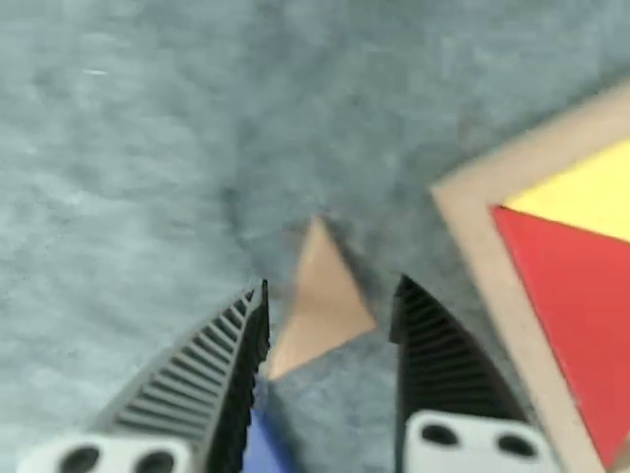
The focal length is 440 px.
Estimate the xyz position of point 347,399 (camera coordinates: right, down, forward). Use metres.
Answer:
(0.011, 0.050, 0.138)

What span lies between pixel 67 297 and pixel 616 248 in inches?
5.82

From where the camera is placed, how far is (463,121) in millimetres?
113

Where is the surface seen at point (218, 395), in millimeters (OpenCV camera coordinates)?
(-18, 30, 85)

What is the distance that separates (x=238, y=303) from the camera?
11.2 centimetres

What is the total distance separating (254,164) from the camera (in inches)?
4.55

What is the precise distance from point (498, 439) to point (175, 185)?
92mm

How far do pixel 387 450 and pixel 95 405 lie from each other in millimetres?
92

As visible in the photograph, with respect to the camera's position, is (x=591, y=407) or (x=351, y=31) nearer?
(x=351, y=31)

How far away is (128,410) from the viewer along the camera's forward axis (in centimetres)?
8.1

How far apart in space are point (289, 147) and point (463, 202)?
4.6 centimetres

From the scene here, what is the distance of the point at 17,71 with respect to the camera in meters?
0.11

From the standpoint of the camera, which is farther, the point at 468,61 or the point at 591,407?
the point at 591,407

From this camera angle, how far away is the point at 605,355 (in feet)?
0.41

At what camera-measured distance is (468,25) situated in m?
0.11

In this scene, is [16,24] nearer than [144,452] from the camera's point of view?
No

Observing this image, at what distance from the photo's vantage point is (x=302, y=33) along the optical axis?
0.11 m
